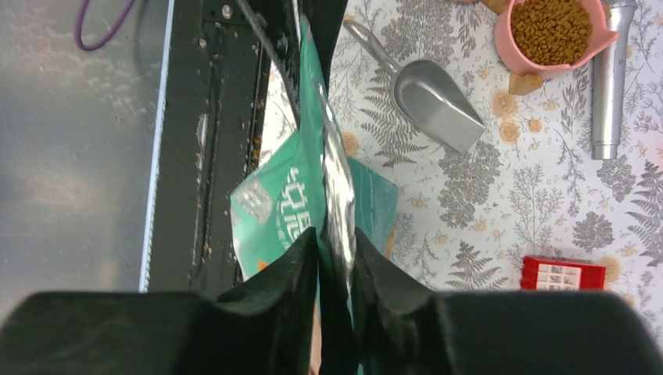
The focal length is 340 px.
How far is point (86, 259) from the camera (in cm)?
46.1
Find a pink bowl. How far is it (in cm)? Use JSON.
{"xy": [521, 66], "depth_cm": 44.2}
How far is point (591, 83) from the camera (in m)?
0.485
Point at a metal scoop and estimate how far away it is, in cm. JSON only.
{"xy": [434, 105], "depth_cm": 46.7}
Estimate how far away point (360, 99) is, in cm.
47.3
